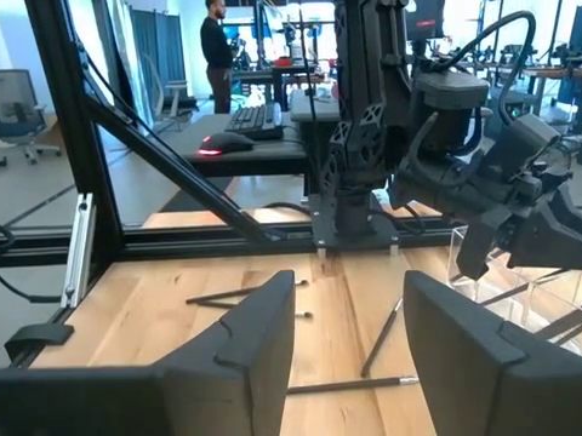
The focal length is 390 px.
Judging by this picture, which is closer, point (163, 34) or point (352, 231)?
point (352, 231)

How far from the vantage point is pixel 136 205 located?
2.933 meters

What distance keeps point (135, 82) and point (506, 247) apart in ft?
15.613

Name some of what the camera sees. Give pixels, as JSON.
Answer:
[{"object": "clear holder", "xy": [501, 273]}]

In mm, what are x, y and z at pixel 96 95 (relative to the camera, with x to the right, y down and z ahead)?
(-245, -156, 511)

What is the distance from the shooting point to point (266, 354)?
0.220 feet

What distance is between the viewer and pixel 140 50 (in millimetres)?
4400

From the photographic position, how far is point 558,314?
1.204 ft

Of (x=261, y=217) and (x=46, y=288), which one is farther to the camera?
(x=261, y=217)

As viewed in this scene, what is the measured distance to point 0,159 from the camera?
160.26 inches

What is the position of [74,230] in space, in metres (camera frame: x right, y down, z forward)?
(-0.283, 0.017, 0.531)

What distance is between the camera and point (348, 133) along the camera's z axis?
48.8cm

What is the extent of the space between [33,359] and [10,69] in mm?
4373

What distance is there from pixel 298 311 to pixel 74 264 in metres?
0.294

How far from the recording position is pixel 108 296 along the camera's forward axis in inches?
20.15

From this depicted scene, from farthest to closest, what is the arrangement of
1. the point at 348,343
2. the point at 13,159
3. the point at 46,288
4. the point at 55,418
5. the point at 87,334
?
the point at 13,159 > the point at 46,288 > the point at 87,334 > the point at 348,343 > the point at 55,418

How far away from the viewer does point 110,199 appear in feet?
1.854

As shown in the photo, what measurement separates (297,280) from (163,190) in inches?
113.68
